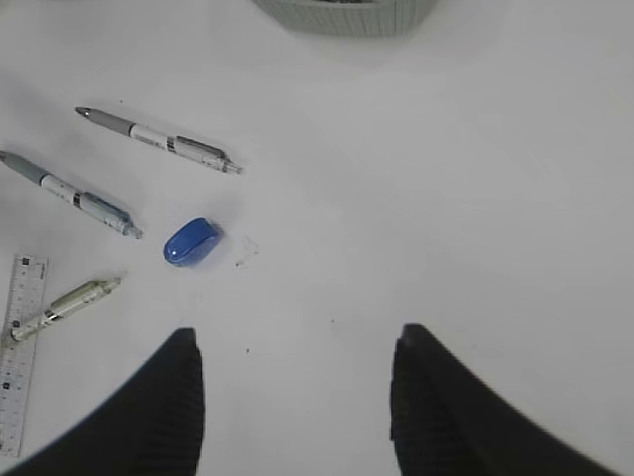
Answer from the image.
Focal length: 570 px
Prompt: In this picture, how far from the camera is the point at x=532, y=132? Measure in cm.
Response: 40.4 centimetres

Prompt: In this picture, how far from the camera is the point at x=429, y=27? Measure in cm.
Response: 42.2 centimetres

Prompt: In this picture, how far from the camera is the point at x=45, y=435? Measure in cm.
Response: 44.9 centimetres

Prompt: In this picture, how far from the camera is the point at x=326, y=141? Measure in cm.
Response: 42.9 centimetres

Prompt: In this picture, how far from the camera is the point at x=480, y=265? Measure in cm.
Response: 40.3 centimetres

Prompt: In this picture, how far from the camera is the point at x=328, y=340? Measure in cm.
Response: 41.7 centimetres

